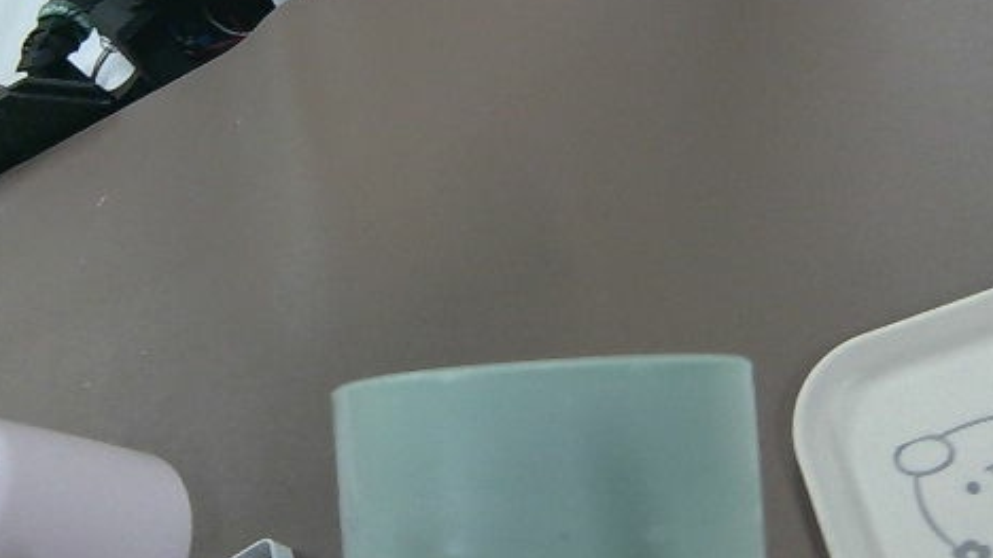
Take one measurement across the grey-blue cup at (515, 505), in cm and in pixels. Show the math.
Actual size: about 5.8 cm
Endpoints: (340, 510), (760, 499)
Apparent size = sqrt((760 - 340)^2 + (510 - 499)^2) = 420 px
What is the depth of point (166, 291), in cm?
54.6
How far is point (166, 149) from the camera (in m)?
0.620
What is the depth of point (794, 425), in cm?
34.7
